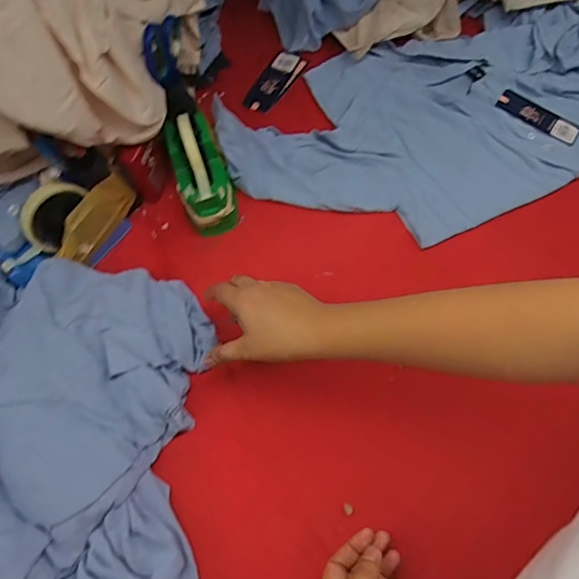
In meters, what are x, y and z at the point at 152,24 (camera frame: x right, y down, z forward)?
(-0.151, -0.292, 0.535)

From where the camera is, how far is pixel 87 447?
0.504 m

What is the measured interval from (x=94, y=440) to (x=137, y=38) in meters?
0.431

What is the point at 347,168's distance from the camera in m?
0.669

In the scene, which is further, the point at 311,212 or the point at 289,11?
the point at 289,11

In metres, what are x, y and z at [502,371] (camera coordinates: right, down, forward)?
(0.164, 0.064, 0.375)

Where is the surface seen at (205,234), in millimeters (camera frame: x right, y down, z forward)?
(-114, -75, 662)

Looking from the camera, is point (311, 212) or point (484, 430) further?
point (311, 212)

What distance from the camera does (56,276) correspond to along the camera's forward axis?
57.5cm

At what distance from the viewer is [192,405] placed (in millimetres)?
575

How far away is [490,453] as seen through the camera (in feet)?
1.815

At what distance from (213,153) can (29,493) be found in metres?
0.443

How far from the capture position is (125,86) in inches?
20.20

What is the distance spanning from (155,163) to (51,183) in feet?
0.420

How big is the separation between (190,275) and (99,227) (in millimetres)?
129

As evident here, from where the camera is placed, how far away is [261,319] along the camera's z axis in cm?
47.9

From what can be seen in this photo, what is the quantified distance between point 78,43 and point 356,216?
14.72 inches

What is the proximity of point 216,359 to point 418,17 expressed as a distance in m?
0.582

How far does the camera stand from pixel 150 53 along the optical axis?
55.2 centimetres

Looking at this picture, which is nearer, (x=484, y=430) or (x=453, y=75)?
(x=484, y=430)

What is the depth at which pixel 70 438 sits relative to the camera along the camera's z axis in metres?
0.502

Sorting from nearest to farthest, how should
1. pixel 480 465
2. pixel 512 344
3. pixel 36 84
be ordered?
1. pixel 512 344
2. pixel 36 84
3. pixel 480 465

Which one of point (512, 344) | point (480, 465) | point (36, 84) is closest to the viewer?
point (512, 344)
